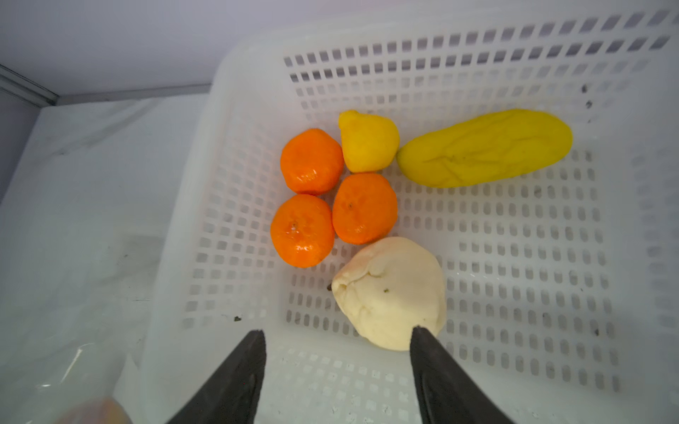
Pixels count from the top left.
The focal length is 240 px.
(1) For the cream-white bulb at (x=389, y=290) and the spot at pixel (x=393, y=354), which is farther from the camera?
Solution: The spot at pixel (x=393, y=354), I'd say.
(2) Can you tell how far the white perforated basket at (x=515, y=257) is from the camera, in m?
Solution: Close to 0.195 m.
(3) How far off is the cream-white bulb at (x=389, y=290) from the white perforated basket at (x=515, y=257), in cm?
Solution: Estimated: 12.4 cm.
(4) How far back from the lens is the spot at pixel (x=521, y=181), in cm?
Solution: I'd say 20.8 cm.
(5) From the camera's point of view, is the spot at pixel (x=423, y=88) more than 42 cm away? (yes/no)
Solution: No.
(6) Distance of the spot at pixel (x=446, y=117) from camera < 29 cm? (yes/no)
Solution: Yes.
